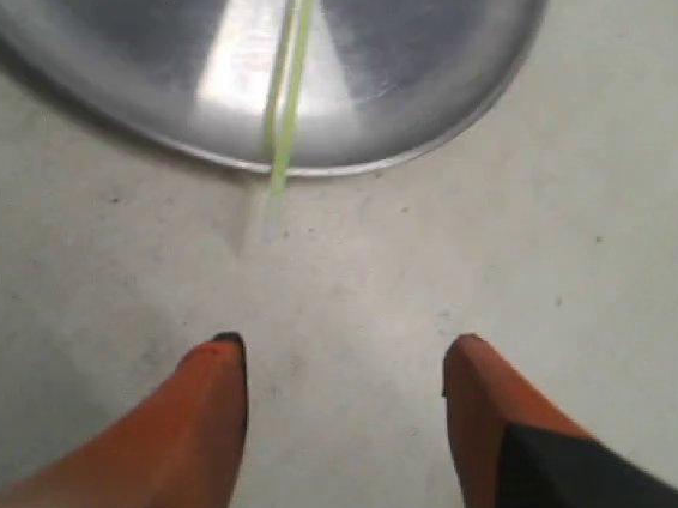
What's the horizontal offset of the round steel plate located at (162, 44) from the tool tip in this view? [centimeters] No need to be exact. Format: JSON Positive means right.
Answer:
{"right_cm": -7}
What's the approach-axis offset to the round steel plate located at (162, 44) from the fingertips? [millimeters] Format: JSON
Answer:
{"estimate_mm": 116}
